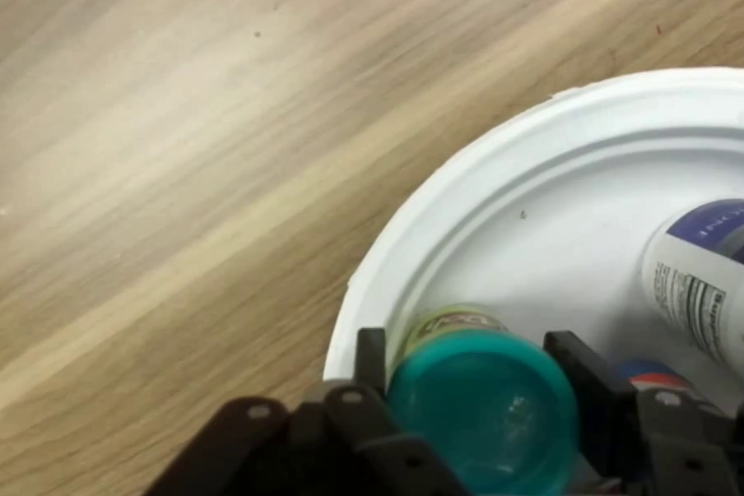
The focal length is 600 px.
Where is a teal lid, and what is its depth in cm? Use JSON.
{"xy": [481, 396], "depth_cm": 15.3}
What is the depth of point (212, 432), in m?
0.112
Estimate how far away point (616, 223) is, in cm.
19.4
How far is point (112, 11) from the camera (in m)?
0.191
